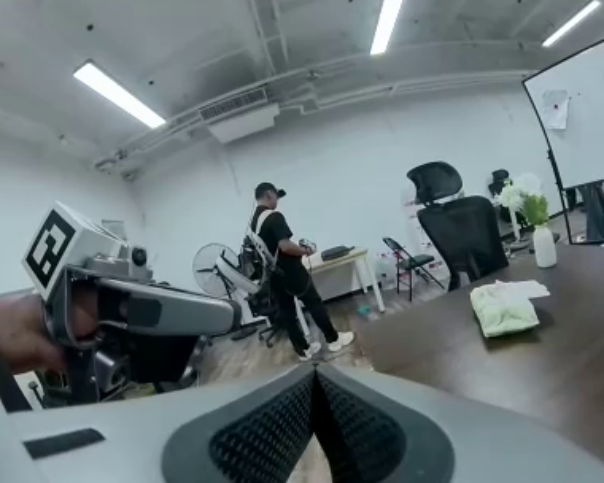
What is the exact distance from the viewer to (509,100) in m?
3.207

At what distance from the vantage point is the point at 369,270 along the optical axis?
9.189 feet

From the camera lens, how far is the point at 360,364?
1.720 metres

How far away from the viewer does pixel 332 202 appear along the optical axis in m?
3.518

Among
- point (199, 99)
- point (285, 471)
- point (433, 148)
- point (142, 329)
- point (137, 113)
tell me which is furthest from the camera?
point (433, 148)

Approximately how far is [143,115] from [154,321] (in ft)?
9.575

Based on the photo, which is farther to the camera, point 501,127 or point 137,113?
point 501,127

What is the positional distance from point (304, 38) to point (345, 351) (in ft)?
11.832

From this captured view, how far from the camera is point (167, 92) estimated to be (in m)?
2.639

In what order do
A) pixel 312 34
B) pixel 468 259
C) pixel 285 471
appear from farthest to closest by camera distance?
pixel 312 34 > pixel 468 259 > pixel 285 471

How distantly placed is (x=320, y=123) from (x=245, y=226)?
6.506 ft

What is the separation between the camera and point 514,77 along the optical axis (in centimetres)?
294.7

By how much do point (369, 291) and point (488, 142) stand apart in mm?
3330

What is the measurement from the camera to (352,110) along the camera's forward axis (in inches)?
136.81

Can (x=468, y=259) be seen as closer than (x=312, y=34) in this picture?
Yes

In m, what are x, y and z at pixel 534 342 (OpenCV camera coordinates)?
(0.403, 0.175, 0.288)

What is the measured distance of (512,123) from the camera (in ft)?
10.554

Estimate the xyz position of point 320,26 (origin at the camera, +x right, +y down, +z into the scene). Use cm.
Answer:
(17.8, -262.5, 234.3)

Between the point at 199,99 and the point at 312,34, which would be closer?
the point at 312,34

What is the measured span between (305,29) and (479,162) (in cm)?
331.4

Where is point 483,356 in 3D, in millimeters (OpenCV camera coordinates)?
(320, 204, 329)

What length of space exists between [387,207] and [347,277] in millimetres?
1222

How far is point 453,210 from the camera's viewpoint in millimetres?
994
